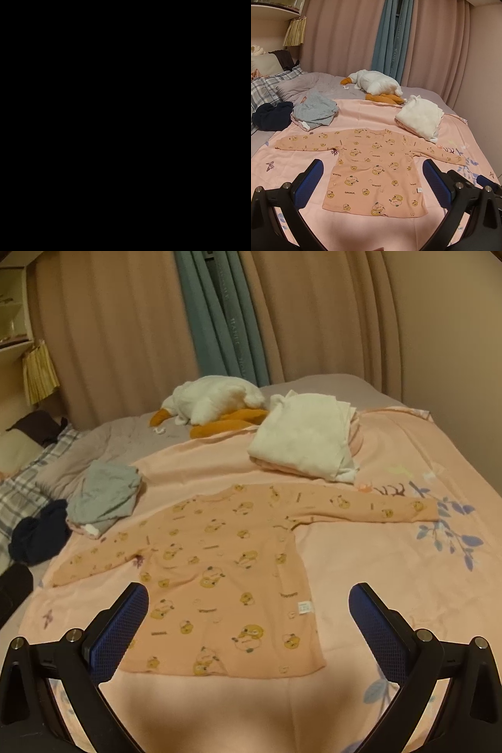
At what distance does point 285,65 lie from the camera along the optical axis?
0.84 metres

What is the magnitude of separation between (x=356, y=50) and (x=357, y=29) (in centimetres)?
28.0

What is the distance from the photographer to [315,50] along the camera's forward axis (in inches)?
43.64

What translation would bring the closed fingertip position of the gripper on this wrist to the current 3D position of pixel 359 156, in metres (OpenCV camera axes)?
(-0.067, 0.095, 0.345)

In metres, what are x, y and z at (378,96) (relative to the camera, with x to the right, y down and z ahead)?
(0.010, -0.191, 0.774)

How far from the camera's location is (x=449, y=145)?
622 millimetres

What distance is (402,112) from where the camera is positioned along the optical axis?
679mm

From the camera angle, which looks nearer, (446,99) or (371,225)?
(371,225)

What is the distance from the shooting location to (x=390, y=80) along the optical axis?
0.85 metres

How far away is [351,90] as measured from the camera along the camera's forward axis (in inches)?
39.38

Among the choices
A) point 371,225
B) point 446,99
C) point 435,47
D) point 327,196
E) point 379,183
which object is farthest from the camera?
point 446,99

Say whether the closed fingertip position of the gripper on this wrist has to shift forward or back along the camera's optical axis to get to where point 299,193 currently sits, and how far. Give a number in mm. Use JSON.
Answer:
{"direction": "back", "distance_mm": 71}

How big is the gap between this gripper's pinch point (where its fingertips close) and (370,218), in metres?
0.27

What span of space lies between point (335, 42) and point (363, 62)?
43.4 cm

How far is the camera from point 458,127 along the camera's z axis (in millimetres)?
732

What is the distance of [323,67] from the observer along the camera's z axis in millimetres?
1242

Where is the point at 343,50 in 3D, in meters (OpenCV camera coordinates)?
(-0.387, -0.885, 1.151)

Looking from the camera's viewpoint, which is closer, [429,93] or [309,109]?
[309,109]

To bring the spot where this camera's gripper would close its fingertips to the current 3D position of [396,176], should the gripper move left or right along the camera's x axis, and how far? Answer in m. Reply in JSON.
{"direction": "right", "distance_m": 0.078}

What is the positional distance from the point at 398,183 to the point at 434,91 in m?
1.36

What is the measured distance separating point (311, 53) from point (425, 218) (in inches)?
69.76

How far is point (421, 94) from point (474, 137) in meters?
0.85

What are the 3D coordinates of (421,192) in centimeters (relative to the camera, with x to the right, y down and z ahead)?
(16.5, 24.2, 35.6)

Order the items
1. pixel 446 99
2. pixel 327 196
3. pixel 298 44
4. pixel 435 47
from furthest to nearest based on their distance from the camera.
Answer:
pixel 446 99
pixel 435 47
pixel 298 44
pixel 327 196

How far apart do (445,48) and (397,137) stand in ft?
4.48

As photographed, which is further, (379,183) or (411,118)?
(411,118)

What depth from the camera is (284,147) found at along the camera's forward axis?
0.41 m
